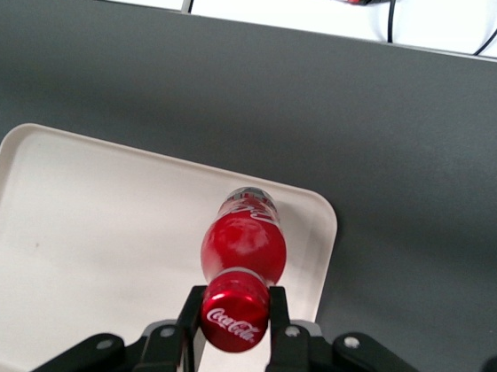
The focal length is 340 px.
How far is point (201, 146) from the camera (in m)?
0.37
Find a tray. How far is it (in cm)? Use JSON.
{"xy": [92, 225], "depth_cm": 37.2}
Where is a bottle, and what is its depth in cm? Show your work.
Pixel: (244, 249)
Edges: (202, 269), (283, 269)
Apparent span = 283 - 202 = 81 px
Real span: about 4.5 cm
Depth = focal length * real span / apparent span = 340 * 4.5 / 81 = 18.9 cm
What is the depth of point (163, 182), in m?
0.37
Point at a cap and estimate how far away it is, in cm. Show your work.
Pixel: (234, 312)
Edges: (232, 352), (237, 268)
Apparent span = sqrt((237 - 232)^2 + (352 - 268)^2) = 84 px
Real span: about 3.2 cm
Depth = focal length * real span / apparent span = 340 * 3.2 / 84 = 13.0 cm
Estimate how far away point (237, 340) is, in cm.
12.8
